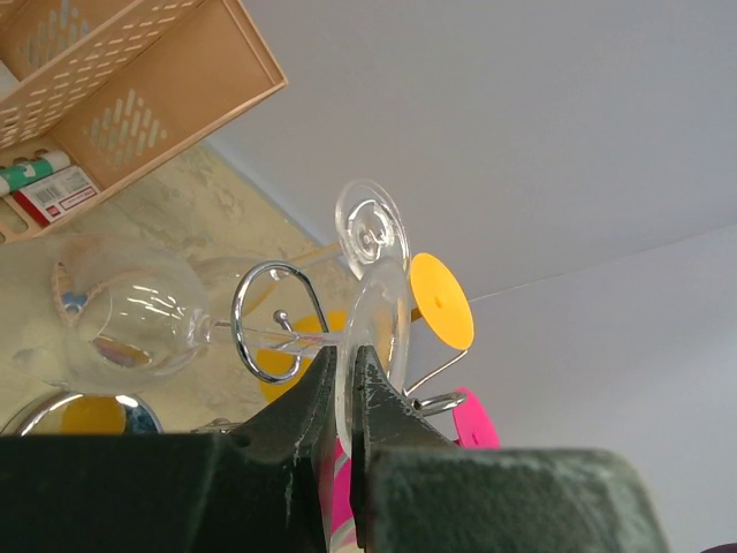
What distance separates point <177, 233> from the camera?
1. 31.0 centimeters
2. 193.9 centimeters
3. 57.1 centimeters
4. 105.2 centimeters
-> 3
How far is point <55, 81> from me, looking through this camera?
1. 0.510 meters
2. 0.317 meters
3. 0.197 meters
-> 2
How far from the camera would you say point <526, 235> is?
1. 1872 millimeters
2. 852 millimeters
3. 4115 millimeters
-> 2
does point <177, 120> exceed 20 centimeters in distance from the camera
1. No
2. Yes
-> 2
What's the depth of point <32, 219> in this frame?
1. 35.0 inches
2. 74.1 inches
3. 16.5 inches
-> 3
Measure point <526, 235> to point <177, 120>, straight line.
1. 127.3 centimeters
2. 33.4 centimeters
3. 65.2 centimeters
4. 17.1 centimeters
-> 3
